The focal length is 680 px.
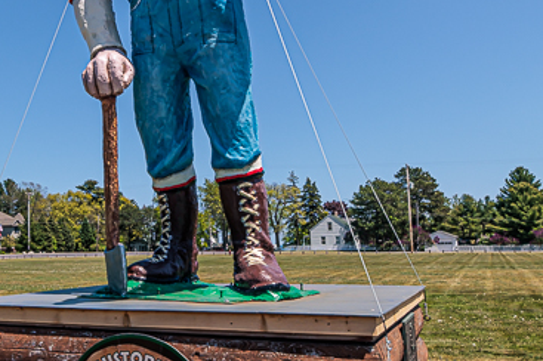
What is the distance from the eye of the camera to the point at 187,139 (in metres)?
4.09

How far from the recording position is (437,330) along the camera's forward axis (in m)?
12.4

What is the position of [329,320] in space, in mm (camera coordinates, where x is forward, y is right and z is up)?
(2904, 216, -572)

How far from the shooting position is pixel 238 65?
3.80 metres

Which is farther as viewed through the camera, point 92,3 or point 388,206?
point 388,206

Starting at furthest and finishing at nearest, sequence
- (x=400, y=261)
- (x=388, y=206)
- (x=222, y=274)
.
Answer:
(x=388, y=206) → (x=400, y=261) → (x=222, y=274)

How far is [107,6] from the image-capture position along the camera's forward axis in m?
3.86

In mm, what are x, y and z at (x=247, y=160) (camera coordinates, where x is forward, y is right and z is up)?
(3819, -147, 113)

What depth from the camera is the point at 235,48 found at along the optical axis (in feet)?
12.4

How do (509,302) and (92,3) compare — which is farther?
(509,302)

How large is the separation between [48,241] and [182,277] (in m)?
64.4

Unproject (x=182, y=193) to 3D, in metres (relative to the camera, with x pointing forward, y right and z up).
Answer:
(4.10, -0.55, -0.08)

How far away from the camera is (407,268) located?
33.3m

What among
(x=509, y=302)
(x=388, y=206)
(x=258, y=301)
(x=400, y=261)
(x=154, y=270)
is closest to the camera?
(x=258, y=301)

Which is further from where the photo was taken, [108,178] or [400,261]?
[400,261]

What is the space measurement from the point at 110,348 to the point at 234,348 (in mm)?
608

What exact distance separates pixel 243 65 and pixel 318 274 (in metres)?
23.7

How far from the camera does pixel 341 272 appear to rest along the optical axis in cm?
2904

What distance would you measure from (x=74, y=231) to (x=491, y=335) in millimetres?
56959

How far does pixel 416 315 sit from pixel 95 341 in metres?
2.30

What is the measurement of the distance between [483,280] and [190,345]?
23238mm

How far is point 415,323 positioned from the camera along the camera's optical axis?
4.47 metres

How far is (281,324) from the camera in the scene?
9.71ft
